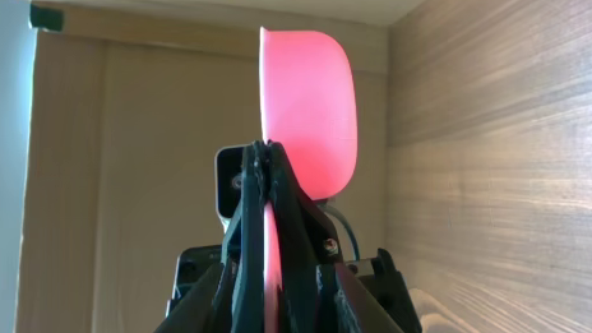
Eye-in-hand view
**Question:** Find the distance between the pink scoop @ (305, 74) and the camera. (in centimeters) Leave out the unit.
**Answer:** 14.6

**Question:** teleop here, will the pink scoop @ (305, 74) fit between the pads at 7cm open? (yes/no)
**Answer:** Yes

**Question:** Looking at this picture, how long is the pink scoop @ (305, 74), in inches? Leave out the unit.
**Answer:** 2.4

